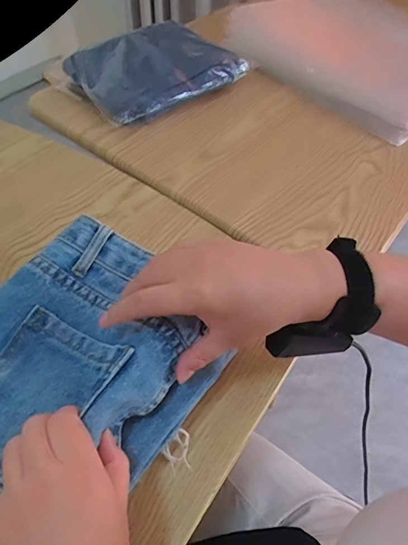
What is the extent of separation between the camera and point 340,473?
1013mm

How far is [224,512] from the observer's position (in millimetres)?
478

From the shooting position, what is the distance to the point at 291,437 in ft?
3.41

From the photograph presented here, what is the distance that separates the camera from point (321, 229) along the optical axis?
484 mm

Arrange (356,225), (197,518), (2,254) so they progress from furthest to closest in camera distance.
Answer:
(356,225), (2,254), (197,518)

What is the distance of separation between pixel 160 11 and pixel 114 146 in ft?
4.25

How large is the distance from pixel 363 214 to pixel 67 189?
0.39 metres

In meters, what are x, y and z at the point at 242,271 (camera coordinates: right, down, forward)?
(0.026, -0.001, 0.257)

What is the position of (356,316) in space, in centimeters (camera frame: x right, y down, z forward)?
(10.8, 3.1, 27.0)

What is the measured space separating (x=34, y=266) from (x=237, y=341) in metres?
0.20

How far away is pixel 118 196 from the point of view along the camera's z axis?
503 millimetres

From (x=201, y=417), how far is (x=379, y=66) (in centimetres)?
61.8

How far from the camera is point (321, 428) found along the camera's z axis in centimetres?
106.7

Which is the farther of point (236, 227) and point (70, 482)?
point (236, 227)

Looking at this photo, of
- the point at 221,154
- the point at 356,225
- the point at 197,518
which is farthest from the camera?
the point at 221,154

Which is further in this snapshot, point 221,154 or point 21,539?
point 221,154

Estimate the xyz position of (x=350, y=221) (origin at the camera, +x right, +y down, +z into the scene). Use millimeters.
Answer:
(189, -65, 494)

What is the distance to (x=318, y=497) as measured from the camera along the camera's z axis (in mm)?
478

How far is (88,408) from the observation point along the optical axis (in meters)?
0.26

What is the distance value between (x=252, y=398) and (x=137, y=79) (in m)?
0.49

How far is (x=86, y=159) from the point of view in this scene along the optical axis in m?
0.55

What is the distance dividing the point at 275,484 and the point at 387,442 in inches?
28.60

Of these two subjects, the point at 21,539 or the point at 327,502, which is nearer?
the point at 21,539
